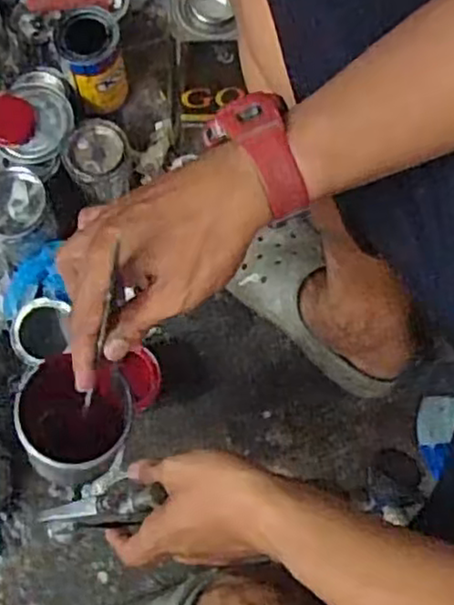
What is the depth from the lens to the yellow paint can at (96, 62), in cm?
81.9
